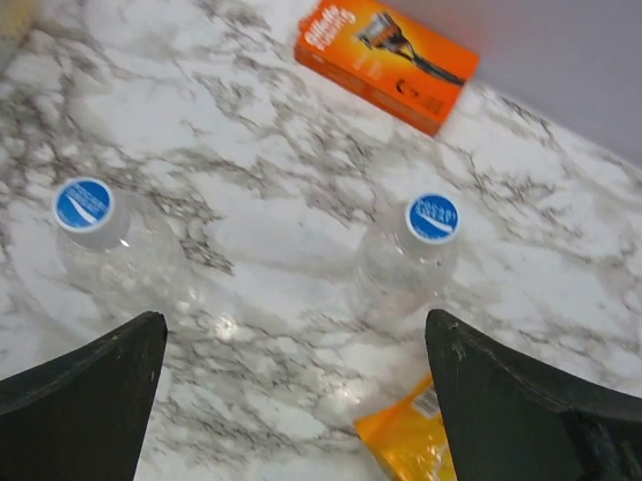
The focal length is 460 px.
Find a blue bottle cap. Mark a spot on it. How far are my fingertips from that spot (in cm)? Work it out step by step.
Where the fingertips would meet: pixel (293, 321), depth: about 14.9 cm
Blue bottle cap: pixel (433, 219), depth: about 24.4 cm
Forward = object depth - fingertip depth = 24.4 - 14.9 = 9.5 cm
Right of the fingertips: about 7.1 cm
Down from the fingertips: about -4.2 cm
Distance = sqrt(forward^2 + right^2 + down^2) = sqrt(9.5^2 + 7.1^2 + (-4.2)^2) = 12.6 cm
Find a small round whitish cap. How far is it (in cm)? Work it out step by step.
Location: (89, 213)
Edges: (64, 183), (116, 244)
Size in the image = sqrt((116 - 64)^2 + (244 - 183)^2) = 80 px
Physical size: about 3.7 cm
Distance from the camera = focal length * physical size / size in the image = 460 * 3.7 / 80 = 21.3 cm
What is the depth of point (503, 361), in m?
0.097
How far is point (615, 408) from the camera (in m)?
0.068
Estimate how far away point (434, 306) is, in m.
0.435
